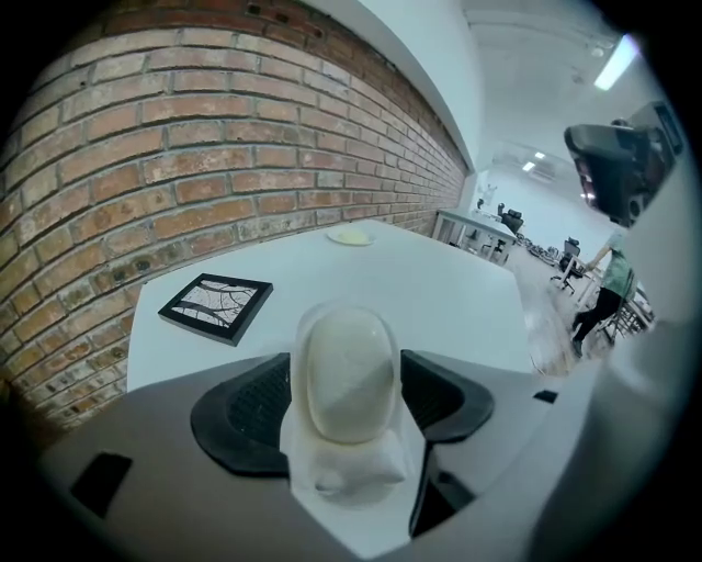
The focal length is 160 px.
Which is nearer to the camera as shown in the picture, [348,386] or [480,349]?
[348,386]

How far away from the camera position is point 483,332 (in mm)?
203

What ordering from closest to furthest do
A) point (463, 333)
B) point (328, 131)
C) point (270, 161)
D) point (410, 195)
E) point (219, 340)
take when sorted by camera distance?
point (219, 340) → point (463, 333) → point (270, 161) → point (328, 131) → point (410, 195)

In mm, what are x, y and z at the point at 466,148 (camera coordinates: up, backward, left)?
(1339, -1240, -1218)

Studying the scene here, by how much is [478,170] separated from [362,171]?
121.68 inches

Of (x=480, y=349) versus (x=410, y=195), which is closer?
(x=480, y=349)

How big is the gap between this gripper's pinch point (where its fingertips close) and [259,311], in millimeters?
165

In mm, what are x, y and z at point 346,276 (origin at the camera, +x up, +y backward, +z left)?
(2, -303, 7)

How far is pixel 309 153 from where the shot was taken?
392 millimetres

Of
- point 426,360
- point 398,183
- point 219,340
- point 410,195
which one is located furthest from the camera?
point 410,195

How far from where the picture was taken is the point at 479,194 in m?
3.638

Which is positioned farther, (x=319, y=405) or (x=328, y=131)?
(x=328, y=131)

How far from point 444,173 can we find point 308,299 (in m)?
1.830

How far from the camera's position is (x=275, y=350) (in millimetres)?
164

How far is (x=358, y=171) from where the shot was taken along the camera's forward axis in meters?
0.554

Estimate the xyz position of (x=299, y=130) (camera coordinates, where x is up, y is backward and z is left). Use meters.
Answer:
(0.385, -0.337, 0.130)

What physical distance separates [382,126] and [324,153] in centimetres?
34.0

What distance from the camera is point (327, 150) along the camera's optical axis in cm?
42.5

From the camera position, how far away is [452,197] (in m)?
1.960

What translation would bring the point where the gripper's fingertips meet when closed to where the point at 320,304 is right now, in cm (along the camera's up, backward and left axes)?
(1.4, -12.4, 5.0)

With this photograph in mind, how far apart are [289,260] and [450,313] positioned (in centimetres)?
31.9

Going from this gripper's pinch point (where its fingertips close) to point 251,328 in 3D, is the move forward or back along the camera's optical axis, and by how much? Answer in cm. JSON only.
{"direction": "forward", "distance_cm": 7.3}

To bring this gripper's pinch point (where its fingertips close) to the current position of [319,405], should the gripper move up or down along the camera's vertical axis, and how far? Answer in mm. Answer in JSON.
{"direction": "down", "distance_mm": 22}

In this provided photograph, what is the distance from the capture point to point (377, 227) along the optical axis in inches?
23.68

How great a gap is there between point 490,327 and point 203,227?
1.908ft

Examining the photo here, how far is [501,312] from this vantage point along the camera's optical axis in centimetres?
24.2

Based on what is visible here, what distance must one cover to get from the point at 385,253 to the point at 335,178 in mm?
310
